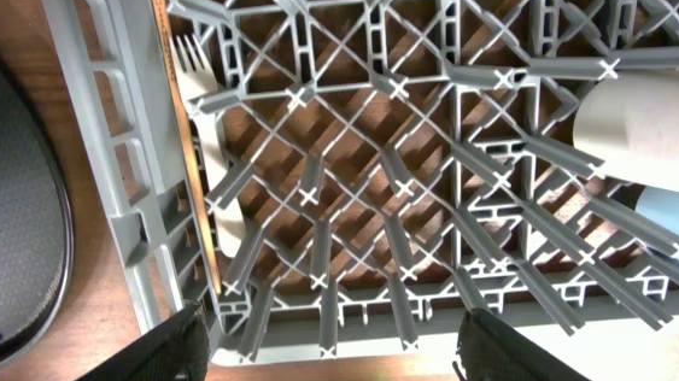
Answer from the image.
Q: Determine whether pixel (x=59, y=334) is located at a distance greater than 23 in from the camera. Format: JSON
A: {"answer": false}
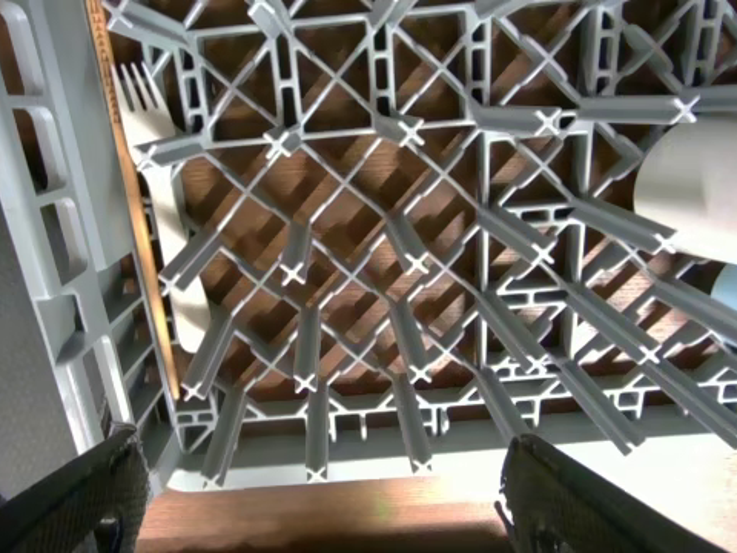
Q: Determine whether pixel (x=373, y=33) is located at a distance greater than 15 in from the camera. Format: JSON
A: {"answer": false}
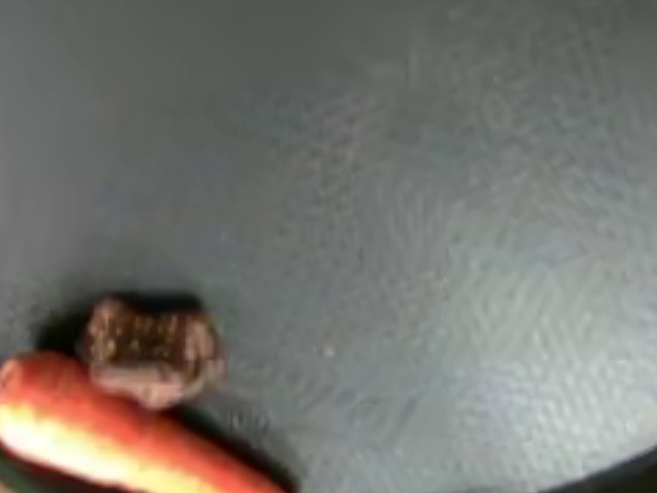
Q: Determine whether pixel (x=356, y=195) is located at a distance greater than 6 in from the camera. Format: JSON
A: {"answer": true}
